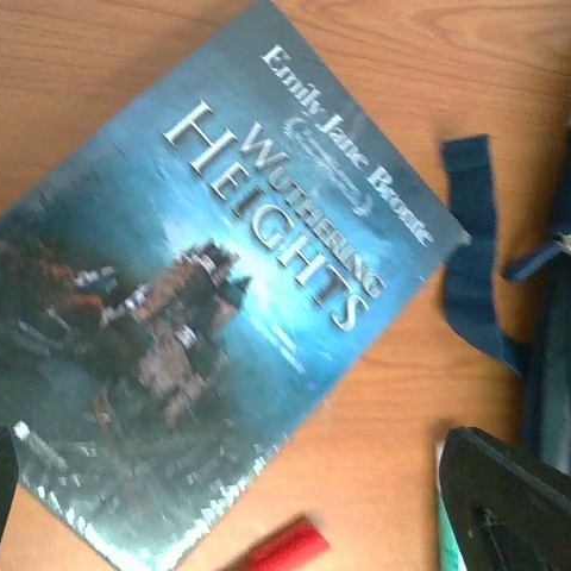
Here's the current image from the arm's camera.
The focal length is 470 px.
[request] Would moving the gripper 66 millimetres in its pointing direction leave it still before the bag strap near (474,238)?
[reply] yep
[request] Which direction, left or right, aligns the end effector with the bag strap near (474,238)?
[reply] right
